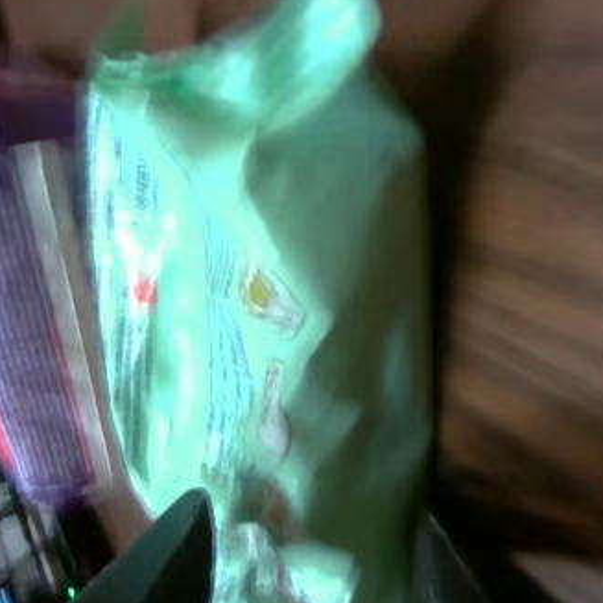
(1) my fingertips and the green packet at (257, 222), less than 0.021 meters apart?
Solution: no
